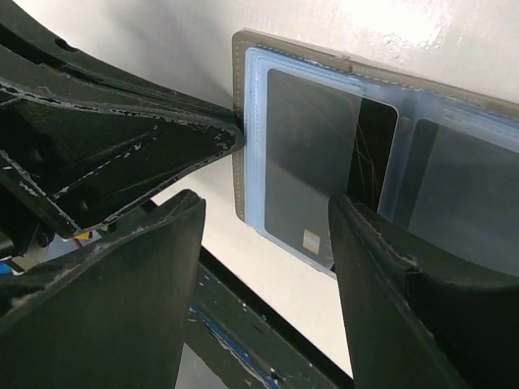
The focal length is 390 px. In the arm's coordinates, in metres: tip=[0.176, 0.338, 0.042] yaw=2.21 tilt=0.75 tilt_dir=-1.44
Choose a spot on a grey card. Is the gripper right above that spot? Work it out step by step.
Grey card: at (301, 163)
Where the gripper would land: (295, 177)
Offset right in the image: about 0.003 m
Offset up in the image: about 0.008 m
Image right, in the arm's axes = (cos(yaw), sin(yaw)) = (cos(2.21), sin(2.21)) = (-0.597, 0.803)
Image up, in the arm's axes = (-sin(yaw), cos(yaw)) = (-0.803, -0.597)
Move = offset right * image right + offset up * image up = 0.003 * (-0.597, 0.803) + 0.008 * (-0.803, -0.597) = (-0.008, -0.002) m
Goal = tip + move = (0.176, 0.338) + (-0.008, -0.002) = (0.168, 0.336) m
Distance to move = sqrt((-0.008)^2 + (-0.002)^2) = 0.008 m
Lined up (within 0.02 m)? 0.008 < 0.02, so yes
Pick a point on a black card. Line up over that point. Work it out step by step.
Black card: at (375, 143)
Where the gripper would land: (295, 177)
Offset right in the image: about 0.032 m
Offset up in the image: about 0.027 m
Image right, in the arm's axes = (cos(yaw), sin(yaw)) = (cos(2.21), sin(2.21)) = (-0.597, 0.803)
Image up, in the arm's axes = (-sin(yaw), cos(yaw)) = (-0.803, -0.597)
Move = offset right * image right + offset up * image up = 0.032 * (-0.597, 0.803) + 0.027 * (-0.803, -0.597) = (-0.041, 0.010) m
Goal = tip + move = (0.176, 0.338) + (-0.041, 0.010) = (0.135, 0.348) m
Distance to move = sqrt((-0.041)^2 + 0.010^2) = 0.042 m
Lined up to begin with (within 0.02 m)? 0.042 >= 0.02, so no
